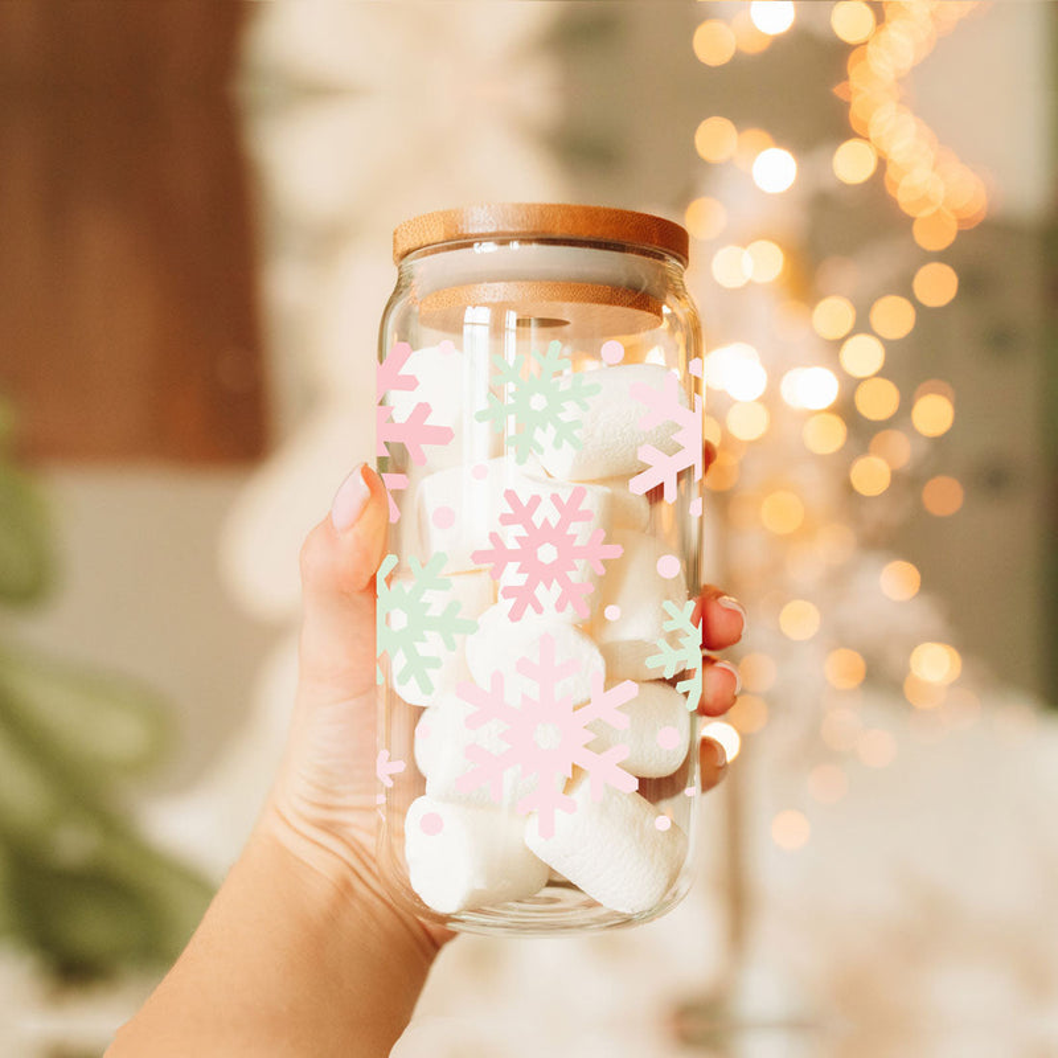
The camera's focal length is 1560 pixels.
### How far are the clear glass tumbler at (x=541, y=569) and the wooden lid at (x=541, y=226) from each other?
(A) 17 millimetres
(B) 28 millimetres
(C) 46 millimetres
(D) 75 millimetres
(D)

### What's the distance from my viewpoint to point (x=528, y=824)?
(A) 228 millimetres
(B) 342 millimetres
(B)

### Which object lies further away from the lens, point (x=319, y=571) or the wooden lid at (x=541, y=226)?
(A) the wooden lid at (x=541, y=226)
(B) point (x=319, y=571)
(B)

### The clear glass tumbler at (x=541, y=569) is how far from the camera?
(A) 335 millimetres
(B) 237 millimetres
(C) 475 millimetres
(D) 167 millimetres
(A)

### What's the camera's distance to the marshmallow at (x=612, y=848)?
(A) 341 millimetres
(B) 179 millimetres
(C) 94 millimetres
(D) 650 millimetres
(A)

### Guess how far point (x=680, y=333) is from the lens.
(A) 667 millimetres
(B) 216 millimetres
(C) 380 millimetres
(D) 123 millimetres
(C)

### What's the length of the vector from the marshmallow at (x=612, y=848) to point (x=530, y=439)?
(A) 429 millimetres
(B) 42 millimetres
(C) 198 millimetres
(D) 91 millimetres
(D)

### Is distance camera to point (x=530, y=439) smaller than 860 millimetres?
(A) No
(B) Yes
(B)

